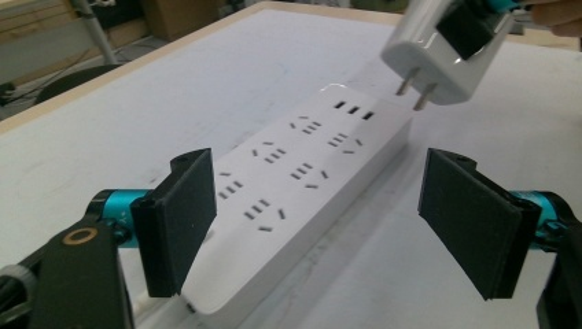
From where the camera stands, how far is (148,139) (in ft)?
0.962

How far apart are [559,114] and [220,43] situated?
43.4cm

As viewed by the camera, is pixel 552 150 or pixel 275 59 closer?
pixel 552 150

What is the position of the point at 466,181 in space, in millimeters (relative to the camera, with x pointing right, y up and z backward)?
(49, -5, -83)

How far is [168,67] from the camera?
414mm

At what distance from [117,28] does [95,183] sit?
7.955 feet

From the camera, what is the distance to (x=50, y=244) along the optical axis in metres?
0.061

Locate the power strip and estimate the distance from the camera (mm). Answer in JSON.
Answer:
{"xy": [295, 185], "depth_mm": 194}

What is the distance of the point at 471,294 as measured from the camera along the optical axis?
6.51 inches

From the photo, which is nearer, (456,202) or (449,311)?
(456,202)

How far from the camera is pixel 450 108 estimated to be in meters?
0.296

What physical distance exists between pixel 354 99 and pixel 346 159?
8.0 cm

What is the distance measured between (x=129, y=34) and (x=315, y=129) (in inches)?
100.21

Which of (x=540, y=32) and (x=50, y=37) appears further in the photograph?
(x=50, y=37)

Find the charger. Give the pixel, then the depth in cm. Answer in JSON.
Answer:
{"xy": [445, 52], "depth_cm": 13.5}

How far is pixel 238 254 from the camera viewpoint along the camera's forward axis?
16.0 cm

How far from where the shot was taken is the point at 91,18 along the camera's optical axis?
1.454 meters

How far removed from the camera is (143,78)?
39.4 cm

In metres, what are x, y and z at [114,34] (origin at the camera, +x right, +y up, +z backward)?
(-1.291, 0.949, -2.160)
